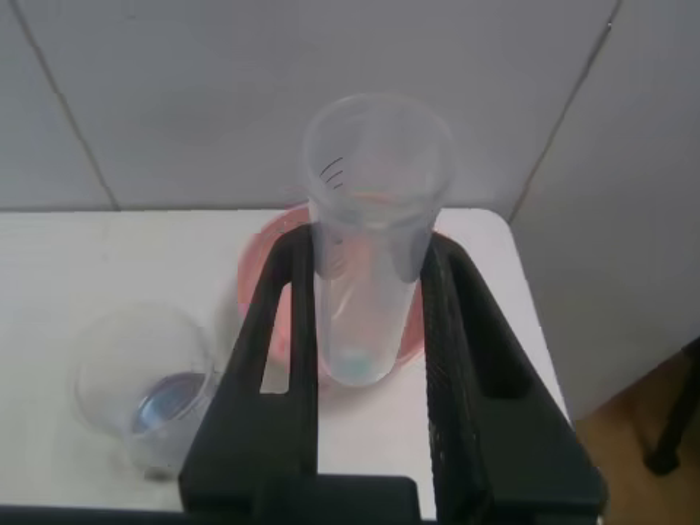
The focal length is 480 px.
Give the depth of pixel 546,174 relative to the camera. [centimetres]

44.9 centimetres

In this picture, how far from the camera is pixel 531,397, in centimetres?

8.0 centimetres

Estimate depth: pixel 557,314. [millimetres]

677 millimetres

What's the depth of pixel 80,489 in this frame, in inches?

12.3 inches

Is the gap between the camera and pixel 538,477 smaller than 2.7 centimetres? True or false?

False

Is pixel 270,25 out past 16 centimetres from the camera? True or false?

True

